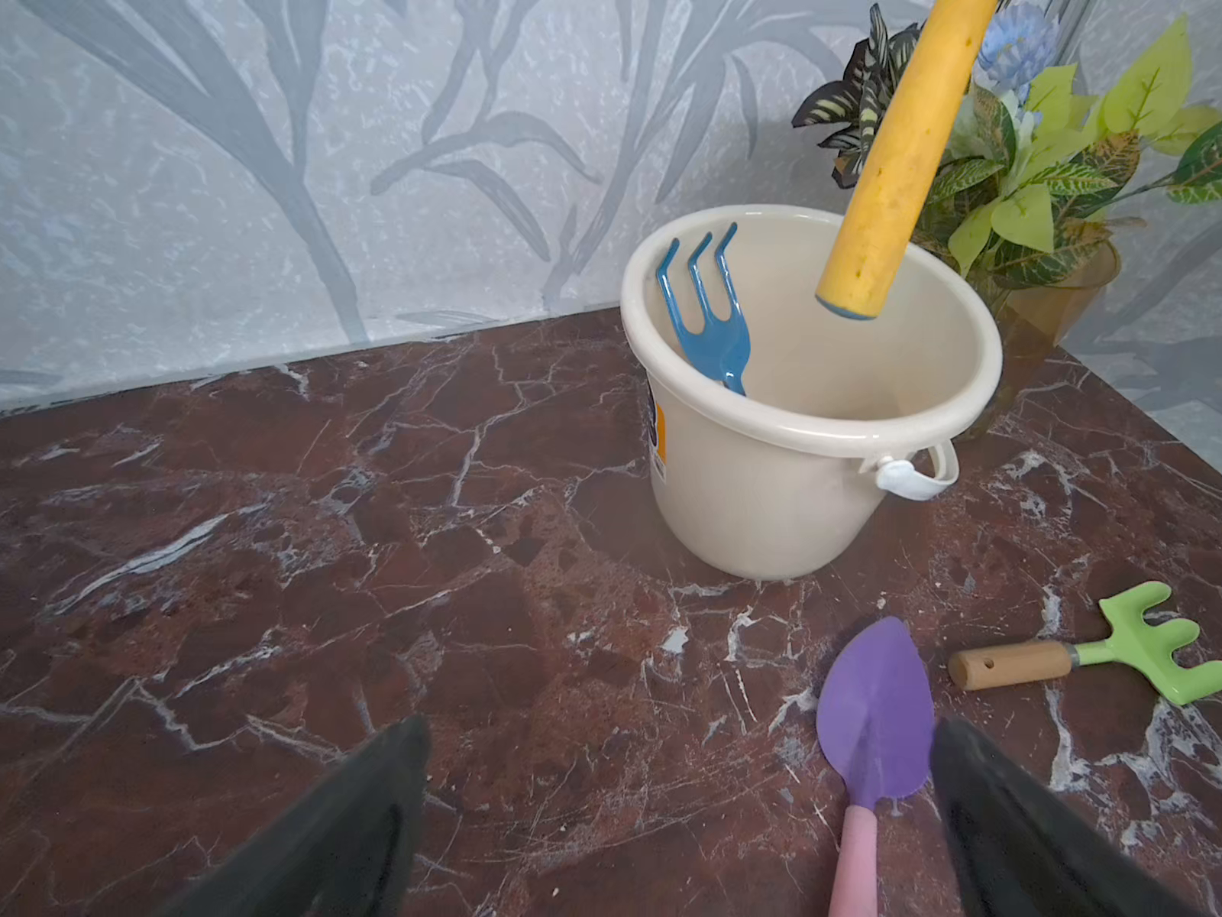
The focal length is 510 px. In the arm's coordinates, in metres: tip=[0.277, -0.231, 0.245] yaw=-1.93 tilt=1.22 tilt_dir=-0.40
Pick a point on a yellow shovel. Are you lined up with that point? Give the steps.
Yellow shovel: pixel (897, 158)
Spot straight below the gripper: (629, 887)
Gap right in the picture: about 0.077 m
Gap up in the picture: about 0.170 m
Picture right, in the arm's axes = (cos(yaw), sin(yaw)) = (cos(-1.93), sin(-1.93)) = (-0.352, -0.936)
Picture up, in the arm's axes = (-sin(yaw), cos(yaw)) = (0.936, -0.352)
Move = gap right * picture right + gap up * picture up = 0.077 * (-0.352, -0.936) + 0.170 * (0.936, -0.352) = (0.132, -0.132) m
New position = tip + move = (0.277, -0.231) + (0.132, -0.132) = (0.409, -0.363) m
Length of the move = sqrt(0.132^2 + (-0.132)^2) = 0.187 m
Lined up (within 0.02 m)? 0.187 >= 0.02, so no
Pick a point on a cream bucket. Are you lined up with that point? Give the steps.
Cream bucket: pixel (755, 490)
Spot straight below the gripper: (629, 887)
Gap right in the picture: about 0.058 m
Gap up in the picture: about 0.154 m
Picture right, in the arm's axes = (cos(yaw), sin(yaw)) = (cos(-1.93), sin(-1.93)) = (-0.352, -0.936)
Picture up, in the arm's axes = (-sin(yaw), cos(yaw)) = (0.936, -0.352)
Move = gap right * picture right + gap up * picture up = 0.058 * (-0.352, -0.936) + 0.154 * (0.936, -0.352) = (0.124, -0.108) m
New position = tip + move = (0.277, -0.231) + (0.124, -0.108) = (0.401, -0.339) m
Length of the move = sqrt(0.124^2 + (-0.108)^2) = 0.164 m
Lined up (within 0.02 m)? 0.164 >= 0.02, so no
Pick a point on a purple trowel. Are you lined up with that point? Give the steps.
Purple trowel: pixel (874, 716)
Spot straight below the gripper: (629, 887)
Gap right in the picture: about 0.153 m
Gap up in the picture: about 0.081 m
Picture right, in the arm's axes = (cos(yaw), sin(yaw)) = (cos(-1.93), sin(-1.93)) = (-0.352, -0.936)
Picture up, in the arm's axes = (-sin(yaw), cos(yaw)) = (0.936, -0.352)
Move = gap right * picture right + gap up * picture up = 0.153 * (-0.352, -0.936) + 0.081 * (0.936, -0.352) = (0.022, -0.172) m
New position = tip + move = (0.277, -0.231) + (0.022, -0.172) = (0.299, -0.403) m
Length of the move = sqrt(0.022^2 + (-0.172)^2) = 0.173 m
Lined up (within 0.02 m)? 0.173 >= 0.02, so no
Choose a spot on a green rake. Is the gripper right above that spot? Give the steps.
Green rake: pixel (1095, 655)
Spot straight below the gripper: (629, 887)
Gap right in the picture: about 0.317 m
Gap up in the picture: about 0.118 m
Picture right, in the arm's axes = (cos(yaw), sin(yaw)) = (cos(-1.93), sin(-1.93)) = (-0.352, -0.936)
Picture up, in the arm's axes = (-sin(yaw), cos(yaw)) = (0.936, -0.352)
Move = gap right * picture right + gap up * picture up = 0.317 * (-0.352, -0.936) + 0.118 * (0.936, -0.352) = (-0.001, -0.338) m
New position = tip + move = (0.277, -0.231) + (-0.001, -0.338) = (0.276, -0.569) m
Length of the move = sqrt((-0.001)^2 + (-0.338)^2) = 0.338 m
Lined up (within 0.02 m)? 0.338 >= 0.02, so no
